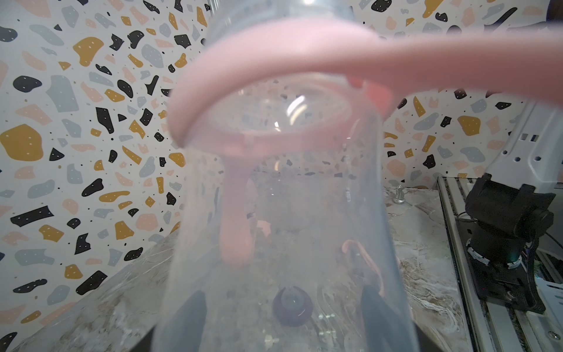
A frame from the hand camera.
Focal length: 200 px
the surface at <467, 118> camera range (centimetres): 55.7
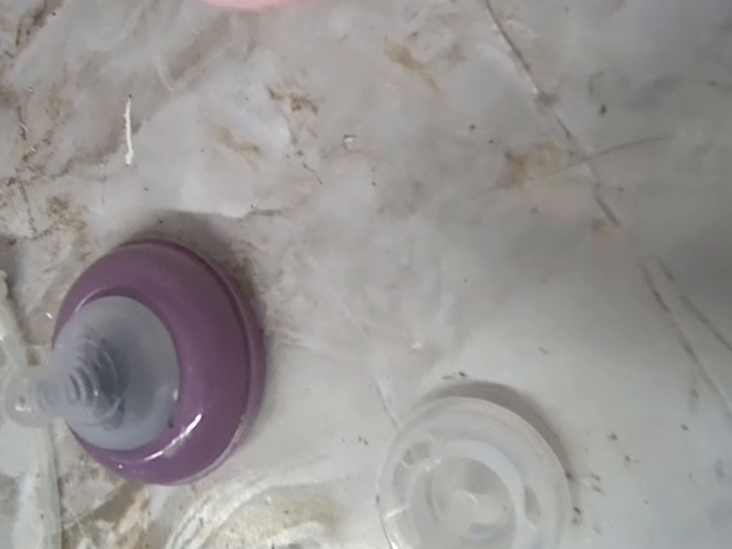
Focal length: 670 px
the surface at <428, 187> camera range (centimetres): 17.3
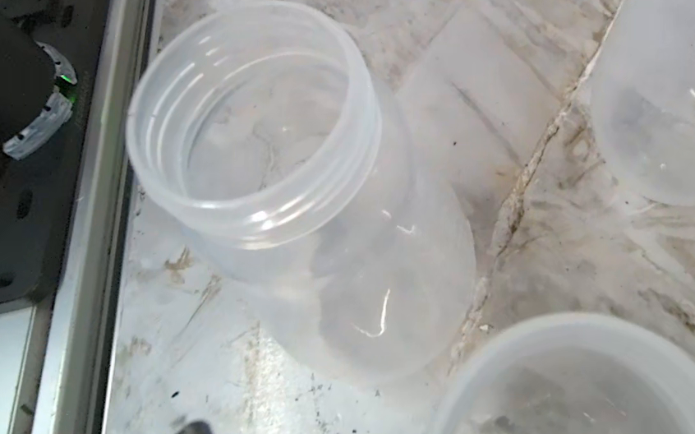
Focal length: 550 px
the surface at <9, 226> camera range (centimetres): 30.3
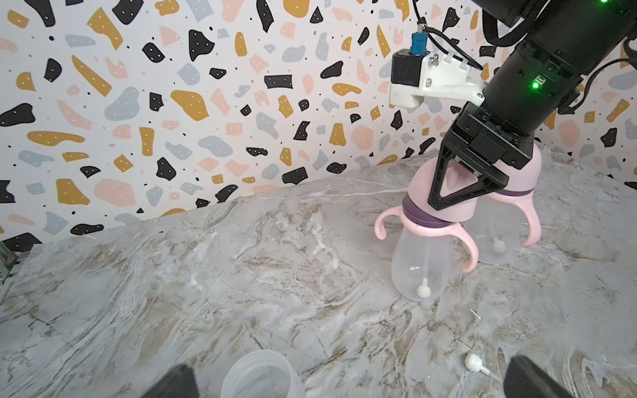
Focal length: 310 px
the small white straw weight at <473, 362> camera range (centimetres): 33.4
